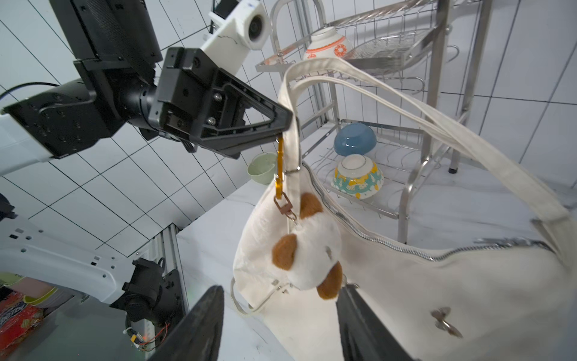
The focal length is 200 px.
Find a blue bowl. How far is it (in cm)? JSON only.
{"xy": [355, 139], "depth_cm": 53.3}
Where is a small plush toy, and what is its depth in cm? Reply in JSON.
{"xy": [307, 251], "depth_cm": 17.3}
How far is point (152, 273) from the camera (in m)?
0.43
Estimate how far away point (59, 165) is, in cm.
50.4
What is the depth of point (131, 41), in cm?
18.2
